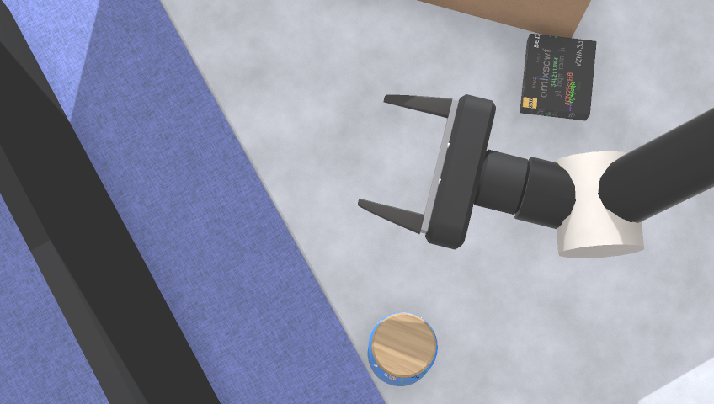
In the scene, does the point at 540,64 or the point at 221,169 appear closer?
the point at 540,64

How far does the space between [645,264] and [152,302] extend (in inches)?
29.84

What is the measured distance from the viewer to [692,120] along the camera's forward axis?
1094mm

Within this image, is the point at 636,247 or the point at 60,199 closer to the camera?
the point at 636,247

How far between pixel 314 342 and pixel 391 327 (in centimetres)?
84.2

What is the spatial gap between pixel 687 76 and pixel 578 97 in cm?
12.7

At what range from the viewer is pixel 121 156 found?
6.858 ft

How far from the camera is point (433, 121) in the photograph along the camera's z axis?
4.457ft

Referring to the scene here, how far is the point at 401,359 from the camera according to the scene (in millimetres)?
1198

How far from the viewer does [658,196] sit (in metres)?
1.115

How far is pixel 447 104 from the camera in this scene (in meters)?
1.193

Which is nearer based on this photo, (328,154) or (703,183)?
(703,183)

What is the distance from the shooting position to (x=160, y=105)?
2.107 metres

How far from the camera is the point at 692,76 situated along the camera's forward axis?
136.8cm

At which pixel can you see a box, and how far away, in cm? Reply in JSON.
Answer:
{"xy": [558, 77], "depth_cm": 134.1}

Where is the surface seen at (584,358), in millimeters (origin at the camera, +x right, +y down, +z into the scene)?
(231, 158, 1311)

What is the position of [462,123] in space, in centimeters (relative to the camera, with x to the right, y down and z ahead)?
(9.5, -7.1, 116.8)

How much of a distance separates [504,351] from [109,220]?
2.451 ft
